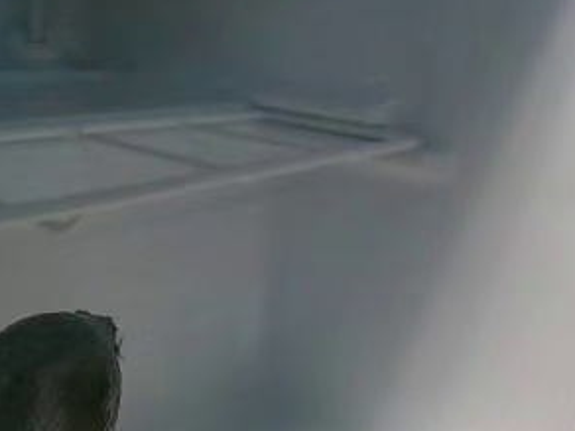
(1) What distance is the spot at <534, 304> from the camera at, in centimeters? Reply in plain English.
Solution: The estimated depth of the spot at <534, 304> from the camera is 35.6 centimeters.
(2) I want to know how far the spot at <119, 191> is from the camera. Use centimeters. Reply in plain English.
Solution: The spot at <119, 191> is at a depth of 25.1 centimeters.
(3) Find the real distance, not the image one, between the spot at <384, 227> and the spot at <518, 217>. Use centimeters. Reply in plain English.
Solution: The spot at <384, 227> and the spot at <518, 217> are 6.9 centimeters apart.
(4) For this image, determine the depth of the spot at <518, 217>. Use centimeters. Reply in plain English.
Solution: In camera coordinates, the spot at <518, 217> has a depth of 35.3 centimeters.
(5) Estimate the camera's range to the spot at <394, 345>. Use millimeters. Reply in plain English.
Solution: Measured from the camera, the spot at <394, 345> is 403 millimeters away.
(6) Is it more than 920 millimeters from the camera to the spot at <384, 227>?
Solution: no
